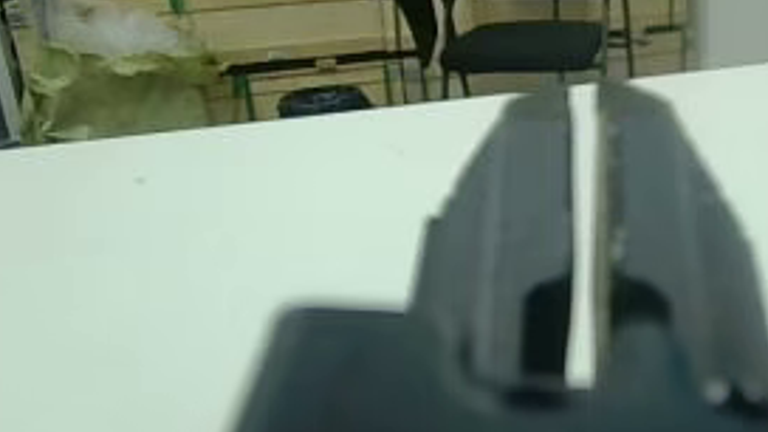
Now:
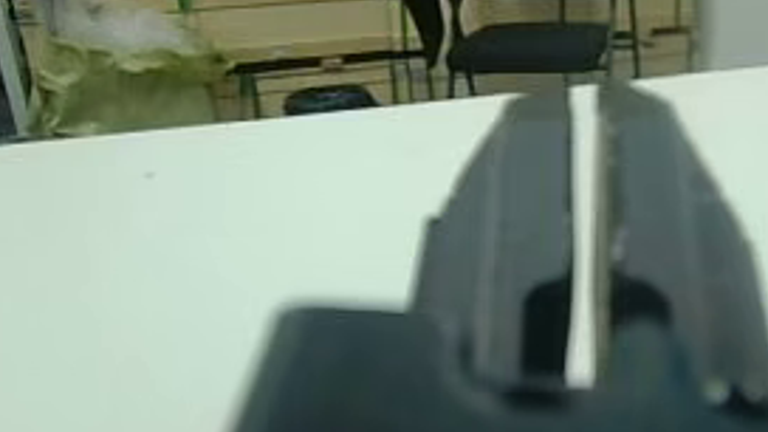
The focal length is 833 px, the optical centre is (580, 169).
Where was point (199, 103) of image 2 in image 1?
[192, 105]
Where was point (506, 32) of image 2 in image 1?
[500, 31]
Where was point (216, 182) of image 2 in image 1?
[208, 186]
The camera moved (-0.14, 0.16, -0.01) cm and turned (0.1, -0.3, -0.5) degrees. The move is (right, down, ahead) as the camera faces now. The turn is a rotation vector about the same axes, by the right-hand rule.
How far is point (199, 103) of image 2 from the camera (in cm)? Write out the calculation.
In image 1: (192, 105)
Lens distortion: small
With the camera's turn undone = (192, 105) rotated by (-0.1, 0.3, 0.5) degrees = (198, 103)
Parallax in x = 198 - 199 = -1 px, too small to triangulate
Depth by eye ≈ 237.1 cm
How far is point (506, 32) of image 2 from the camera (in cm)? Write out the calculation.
In image 1: (500, 31)
Lens distortion: small
With the camera's turn undone = (500, 31) rotated by (-0.1, 0.3, 0.5) degrees = (506, 32)
Parallax in x = 506 - 506 = 0 px, too small to triangulate
Depth by eye ≈ 254.3 cm
